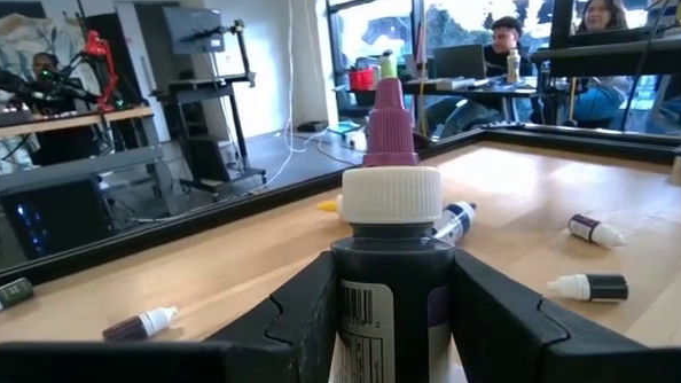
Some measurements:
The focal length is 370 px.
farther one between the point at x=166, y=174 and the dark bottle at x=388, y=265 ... point at x=166, y=174
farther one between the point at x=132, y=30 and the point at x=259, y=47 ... point at x=259, y=47
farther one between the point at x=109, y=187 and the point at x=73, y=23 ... point at x=73, y=23
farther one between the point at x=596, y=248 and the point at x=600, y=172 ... point at x=600, y=172
